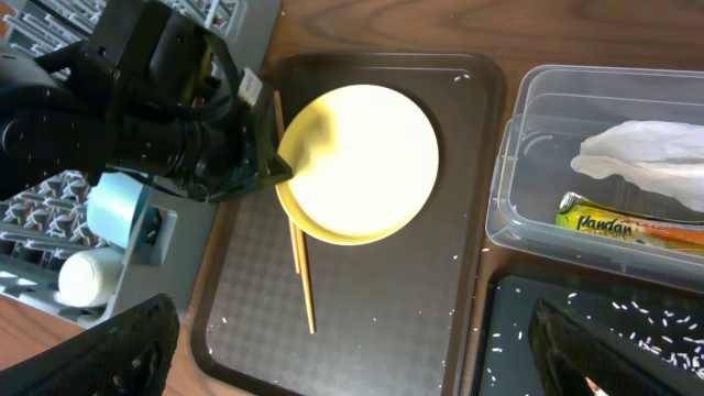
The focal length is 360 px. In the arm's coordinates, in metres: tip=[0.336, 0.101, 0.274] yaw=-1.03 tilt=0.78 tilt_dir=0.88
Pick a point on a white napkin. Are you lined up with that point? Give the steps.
White napkin: pixel (649, 152)
Spot straight below the gripper: (437, 311)
Error right in the picture ≈ 0.185 m
Error up in the picture ≈ 0.130 m
Picture right, in the arm's axes = (cos(yaw), sin(yaw)) = (cos(-1.03), sin(-1.03)) = (0.515, -0.857)
Picture up, in the arm's axes = (-sin(yaw), cos(yaw)) = (0.857, 0.515)
Move = error right × picture right + error up × picture up = 0.185 × (0.515, -0.857) + 0.130 × (0.857, 0.515) = (0.207, -0.092) m
Goal = tip + move = (0.336, 0.101) + (0.207, -0.092) = (0.543, 0.009) m
Distance to move = √(0.207² + (-0.092)²) = 0.227 m
Lined up (within 0.02 m)? 0.227 ≥ 0.02, so no
